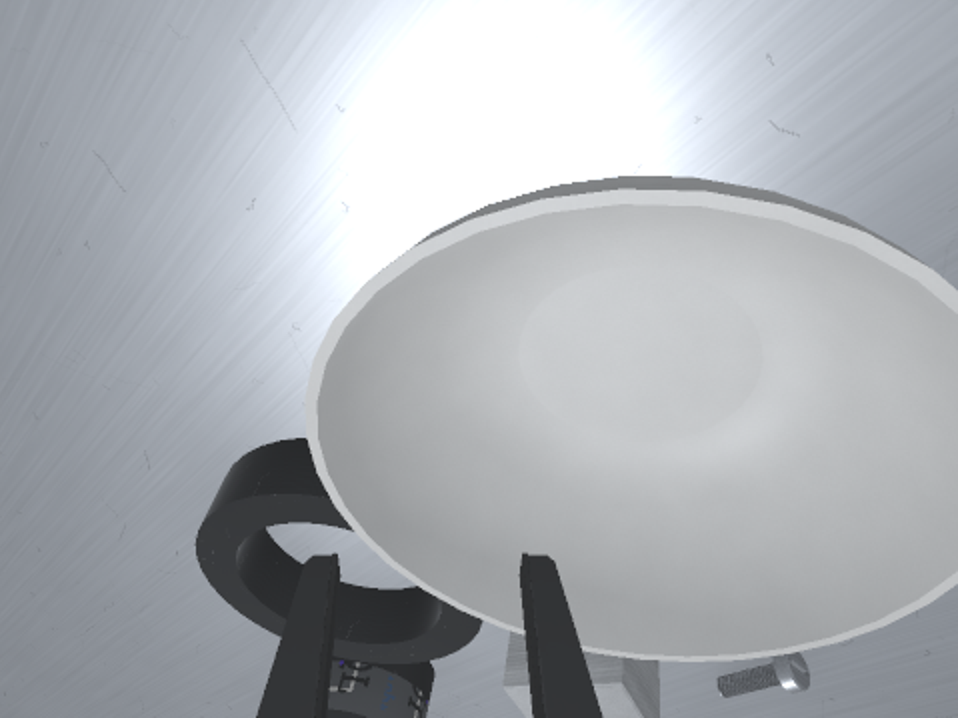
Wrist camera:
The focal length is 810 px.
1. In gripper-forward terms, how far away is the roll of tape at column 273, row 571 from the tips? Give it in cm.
Looks like 12.2cm.
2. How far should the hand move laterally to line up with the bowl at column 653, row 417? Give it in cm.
Roughly 6.3cm to the right for the bowl at column 653, row 417.
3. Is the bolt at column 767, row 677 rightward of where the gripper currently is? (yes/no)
Yes.
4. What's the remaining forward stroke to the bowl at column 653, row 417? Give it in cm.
About 10.0cm, forward only.
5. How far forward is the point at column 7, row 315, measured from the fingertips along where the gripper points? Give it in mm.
146mm ahead.
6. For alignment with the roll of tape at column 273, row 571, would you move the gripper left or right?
Left.
